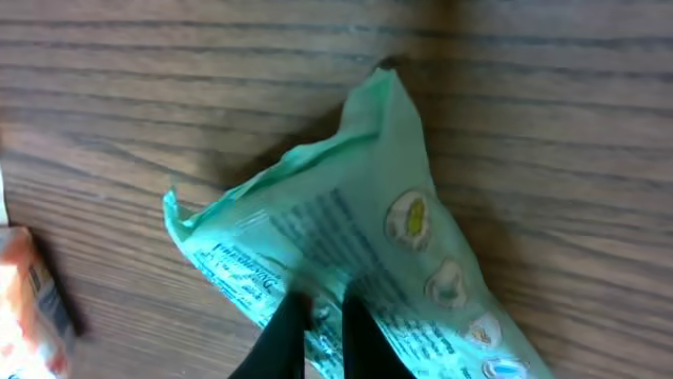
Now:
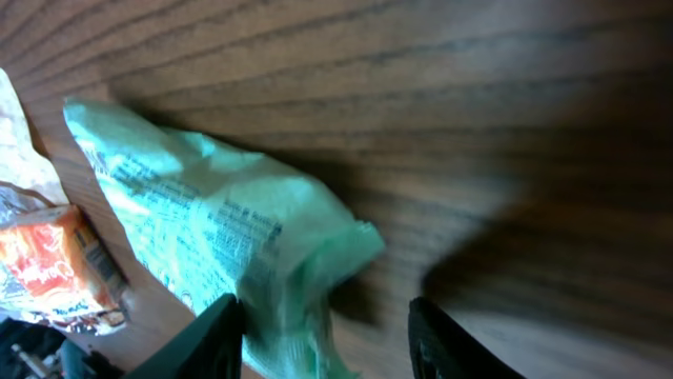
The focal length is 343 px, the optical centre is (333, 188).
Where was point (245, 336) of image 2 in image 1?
on the gripper
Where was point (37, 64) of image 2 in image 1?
[92, 21]
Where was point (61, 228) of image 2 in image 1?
[13, 267]
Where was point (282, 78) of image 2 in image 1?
[615, 149]
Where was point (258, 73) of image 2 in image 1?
[586, 138]
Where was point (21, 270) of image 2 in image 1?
out of view
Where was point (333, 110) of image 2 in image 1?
[659, 188]
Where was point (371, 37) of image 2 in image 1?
out of view
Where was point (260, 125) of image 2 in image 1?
[543, 186]
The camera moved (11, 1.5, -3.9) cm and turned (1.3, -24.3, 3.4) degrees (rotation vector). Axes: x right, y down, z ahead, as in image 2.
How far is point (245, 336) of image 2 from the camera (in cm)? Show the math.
Same point in image 1: it moves with the camera, so can't triangulate
Estimated depth: about 9.4 cm
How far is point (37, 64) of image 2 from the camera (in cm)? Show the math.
Same point in image 1: (92, 21)
Lens distortion: small
Without the rotation = (92, 21) rotated by (-1.3, 24.3, -3.4) degrees = (262, 66)
Disparity in x = 262 - 37 = 225 px
Pixels from centre = 262 - 333 = -71 px
Depth = (focal length * move right - pixels from centre * move ahead) / disparity = (343 * 11 - (-71) * (-3.9)) / 225 = (3773 - 276.9) / 225 = 3496.1 / 225 = 15.5 cm
